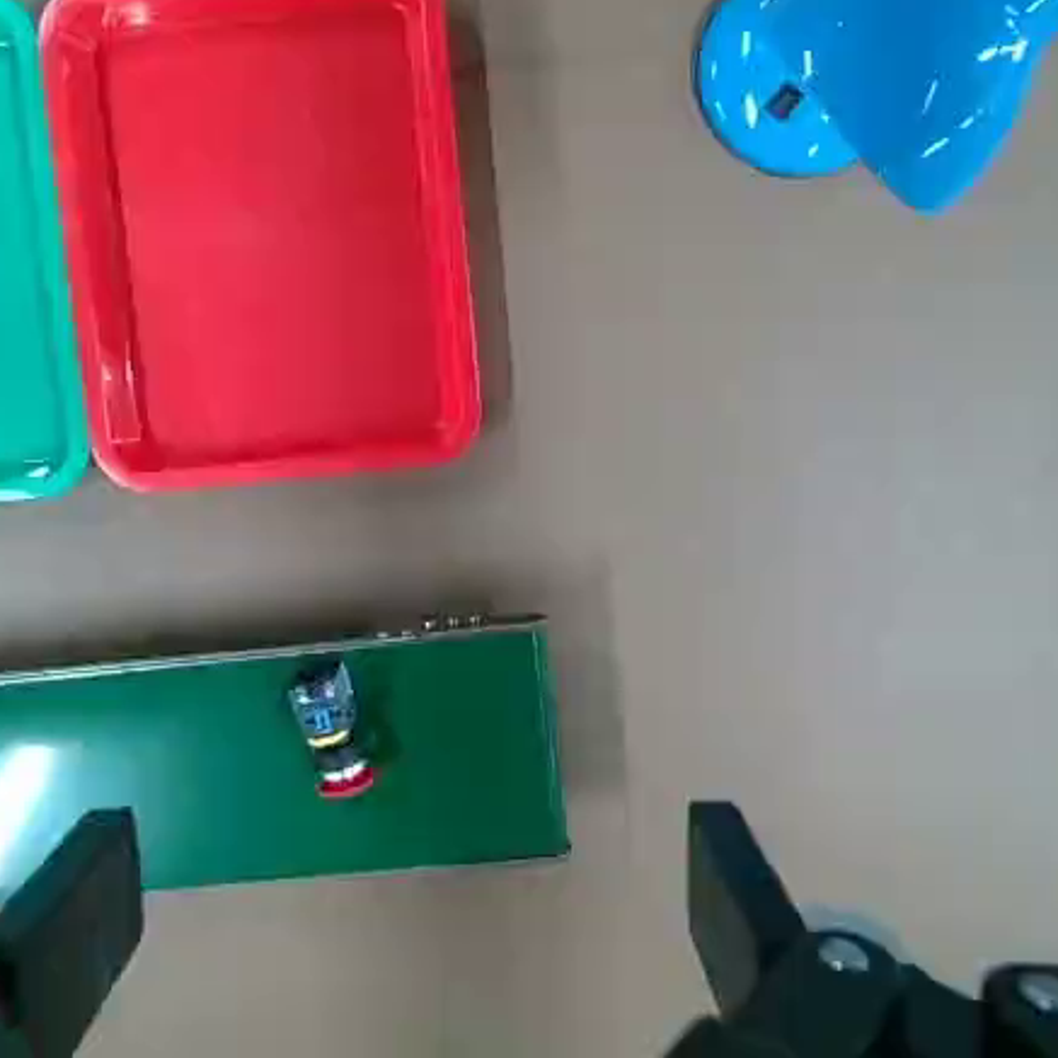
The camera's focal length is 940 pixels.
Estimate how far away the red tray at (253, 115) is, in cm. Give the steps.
Real span ≈ 26.0 cm
Edges: (68, 240), (461, 202)
Span in the image = √((461 − 68)² + (240 − 202)²) = 395 px
Distance from the camera = focal length × real span ÷ span in the image = 940 × 26.0 ÷ 395 = 61.9 cm
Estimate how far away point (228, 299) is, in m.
0.644
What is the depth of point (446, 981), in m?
0.691
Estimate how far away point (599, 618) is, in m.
0.662
